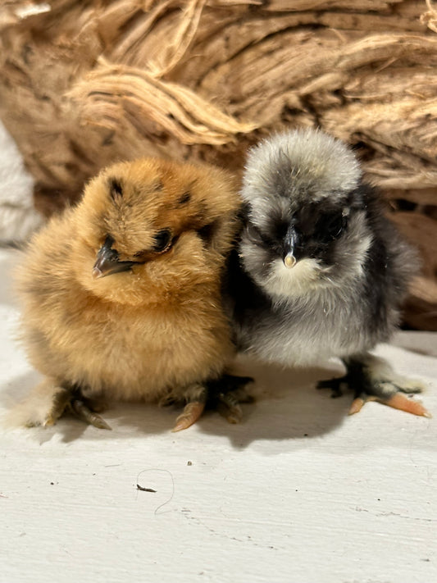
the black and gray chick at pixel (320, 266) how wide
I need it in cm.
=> Around 4.9 cm, I'd say.
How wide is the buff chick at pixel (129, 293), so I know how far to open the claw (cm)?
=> roughly 6.3 cm
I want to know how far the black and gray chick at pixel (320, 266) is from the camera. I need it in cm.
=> The black and gray chick at pixel (320, 266) sits about 25.9 cm away.
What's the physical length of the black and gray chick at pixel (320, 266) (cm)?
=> 7.7 cm.
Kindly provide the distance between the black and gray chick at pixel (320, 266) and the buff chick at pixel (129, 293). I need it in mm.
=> About 51 mm, straight-line.
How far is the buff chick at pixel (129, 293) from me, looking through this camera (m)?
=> It's 0.263 m away.
